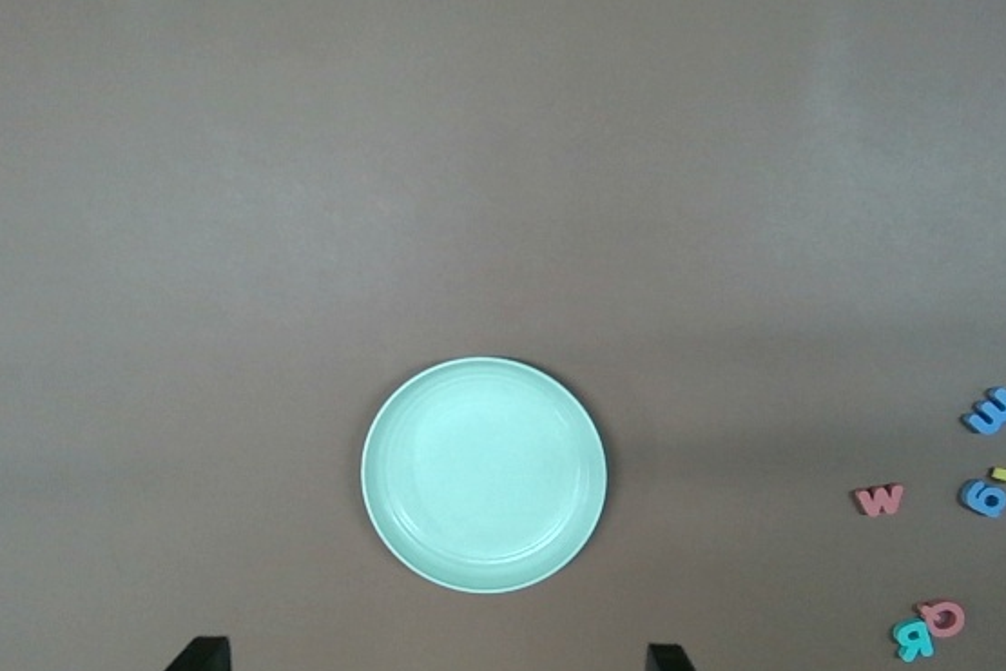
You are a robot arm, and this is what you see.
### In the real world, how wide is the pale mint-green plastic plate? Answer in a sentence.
My estimate is 19.9 centimeters.

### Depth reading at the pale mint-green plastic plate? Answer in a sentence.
The depth is 59.2 centimeters.

